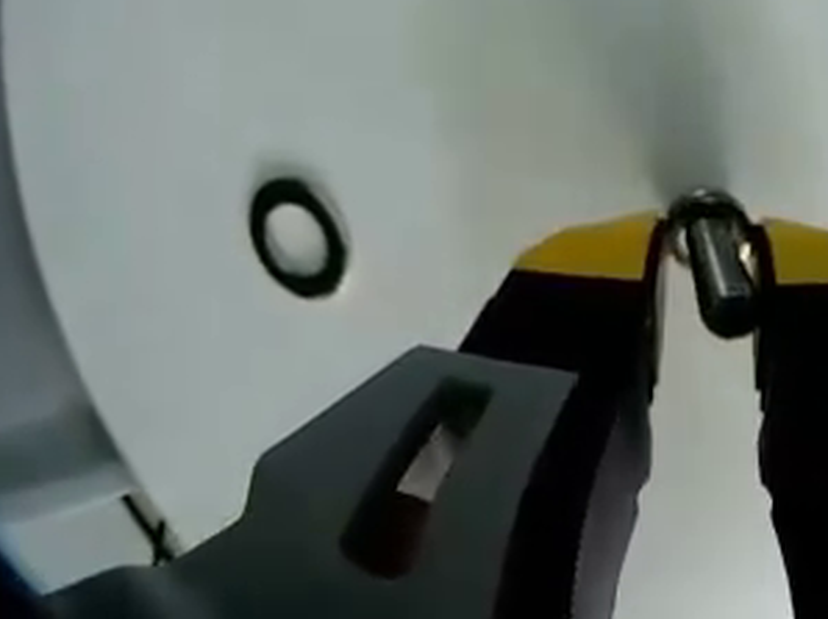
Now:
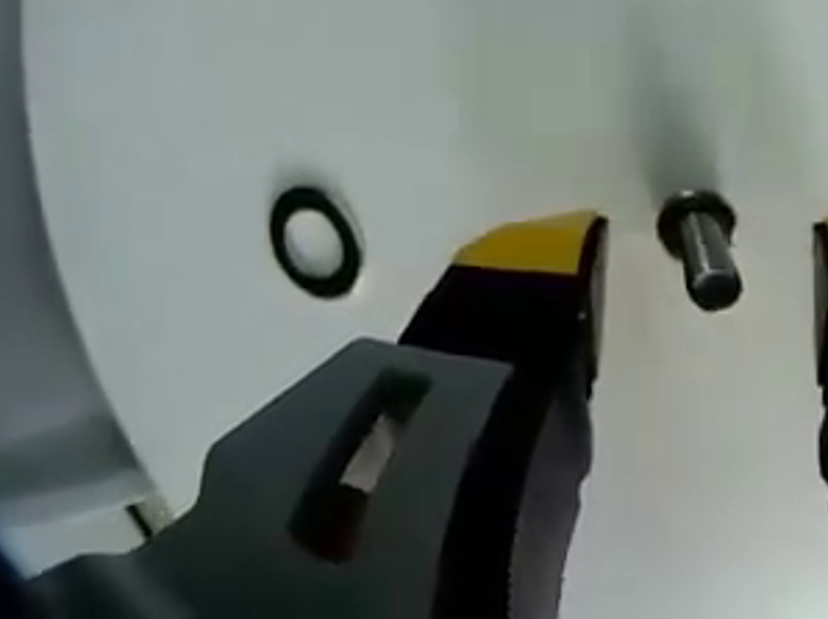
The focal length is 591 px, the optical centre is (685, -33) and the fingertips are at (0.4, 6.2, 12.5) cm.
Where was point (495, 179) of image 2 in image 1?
[483, 177]
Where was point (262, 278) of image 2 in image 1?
[242, 274]
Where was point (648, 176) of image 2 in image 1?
[655, 175]
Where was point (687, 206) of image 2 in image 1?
[698, 209]
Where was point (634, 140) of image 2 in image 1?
[641, 136]
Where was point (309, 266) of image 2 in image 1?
[291, 263]
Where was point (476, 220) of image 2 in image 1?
[489, 221]
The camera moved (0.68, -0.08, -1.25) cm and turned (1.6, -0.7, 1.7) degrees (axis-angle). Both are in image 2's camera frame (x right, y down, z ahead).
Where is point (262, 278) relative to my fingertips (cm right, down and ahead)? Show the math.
In image 1: (242, 274)
Lens distortion: large, but it mostly cancels out here
With the camera's turn undone = (242, 274) rotated by (-1.6, 0.7, -1.7) degrees = (256, 305)
Disparity in y = 305 - 278 = 27 px
Pixels from centre = 305 - (-33) = 338 px
Depth = (focal length × move down - pixels from centre × move ahead) / disparity = (591 × (-0.08) - 338 × (-1.25)) / 27 = (-47.28 - (-422.5)) / 27 = 375.22 / 27 = 13.9 cm
Right of the camera ≈ -14.2 cm
Down from the camera ≈ 10.5 cm
Offset = (right, down, depth) - fingertips = (-14.2, 10.5, 13.9) - (0.4, 6.2, 12.5) = (-14.6, 4.3, 1.4) cm
Between the fingers? no
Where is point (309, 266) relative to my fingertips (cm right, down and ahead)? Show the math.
In image 1: (291, 263)
Lens distortion: large, but it mostly cancels out here
With the camera's turn undone = (291, 263) rotated by (-1.6, 0.7, -1.7) degrees = (305, 293)
Disparity in y = 293 - 266 = 27 px
Pixels from centre = 293 - (-33) = 326 px
Depth = (focal length × move down - pixels from centre × move ahead) / disparity = (591 × (-0.08) - 326 × (-1.25)) / 27 = (-47.28 - (-407.5)) / 27 = 360.22 / 27 = 13.3 cm
Right of the camera ≈ -11.2 cm
Down from the camera ≈ 8.9 cm
Offset = (right, down, depth) - fingertips = (-11.2, 8.9, 13.3) - (0.4, 6.2, 12.5) = (-11.6, 2.7, 0.8) cm
Between the fingers? no
